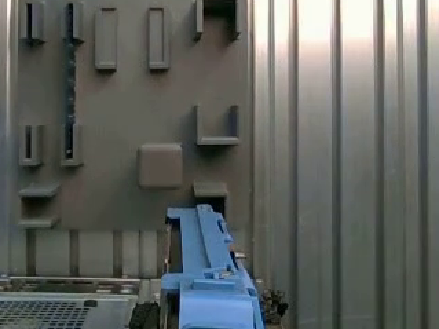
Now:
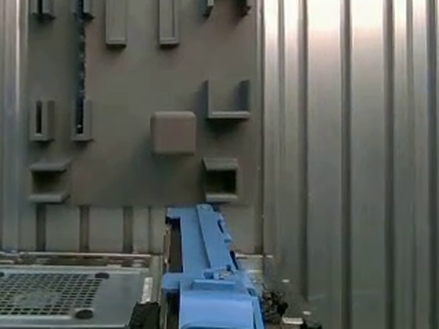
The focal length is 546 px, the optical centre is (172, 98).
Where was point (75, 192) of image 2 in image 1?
[64, 216]
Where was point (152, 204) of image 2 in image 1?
[141, 228]
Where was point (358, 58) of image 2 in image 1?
[349, 82]
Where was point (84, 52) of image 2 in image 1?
[74, 77]
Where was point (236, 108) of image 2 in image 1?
[225, 133]
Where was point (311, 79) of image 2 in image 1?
[302, 103]
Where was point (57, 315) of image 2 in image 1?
out of view
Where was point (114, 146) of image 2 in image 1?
[104, 170]
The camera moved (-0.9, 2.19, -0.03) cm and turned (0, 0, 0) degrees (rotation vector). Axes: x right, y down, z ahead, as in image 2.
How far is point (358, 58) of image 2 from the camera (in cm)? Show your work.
Same point in image 1: (349, 82)
Lens distortion: small
Without the rotation = (349, 82) rotated by (0, 0, 0) degrees = (349, 82)
Shift in y = 82 - 58 = 24 px
Pixels from centre = 82 - 98 = -16 px
Depth = (focal length * move down - pixels from centre * move ahead) / shift = (546 * 2.19 - (-16) * (-0.03)) / 24 = (1195.74 - 0.48) / 24 = 1195.26 / 24 = 49.8 cm
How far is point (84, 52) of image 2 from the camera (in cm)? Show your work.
Same point in image 1: (74, 77)
Lens distortion: small
Without the rotation = (74, 77) rotated by (0, 0, 0) degrees = (74, 77)
Shift in y = 77 - 52 = 25 px
Pixels from centre = 77 - 98 = -21 px
Depth = (focal length * move down - pixels from centre * move ahead) / shift = (546 * 2.19 - (-21) * (-0.03)) / 25 = (1195.74 - 0.63) / 25 = 1195.11 / 25 = 47.8 cm
